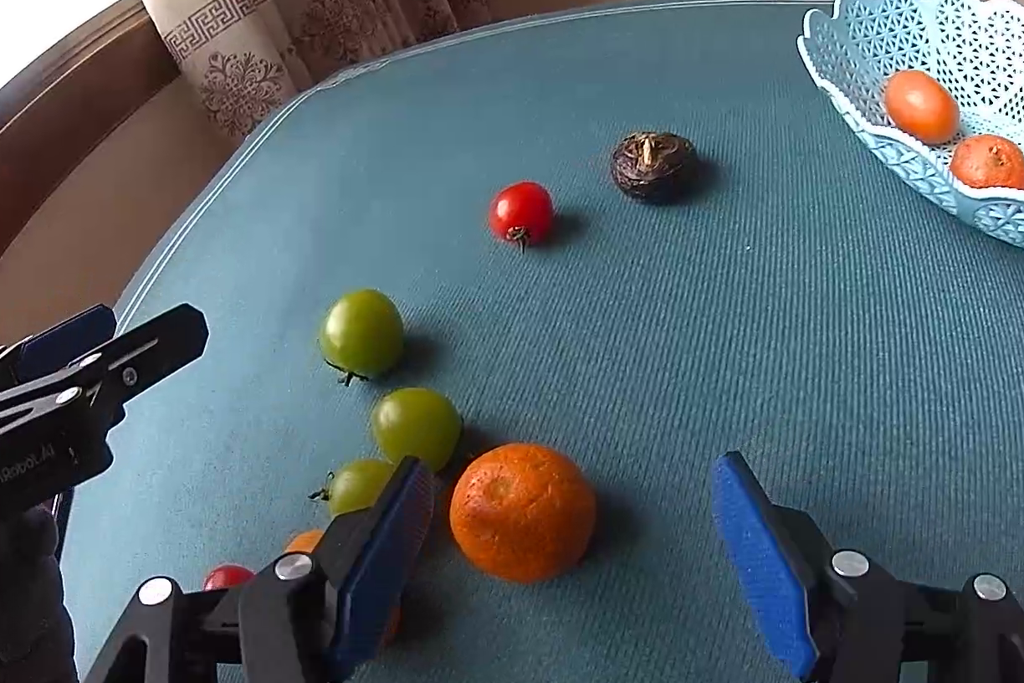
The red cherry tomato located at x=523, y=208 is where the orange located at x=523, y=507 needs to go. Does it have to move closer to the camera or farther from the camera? Farther.
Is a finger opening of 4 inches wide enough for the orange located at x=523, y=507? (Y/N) Y.
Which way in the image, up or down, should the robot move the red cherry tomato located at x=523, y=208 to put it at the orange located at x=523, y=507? Down.
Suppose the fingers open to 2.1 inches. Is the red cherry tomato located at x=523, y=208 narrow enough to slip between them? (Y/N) Y.
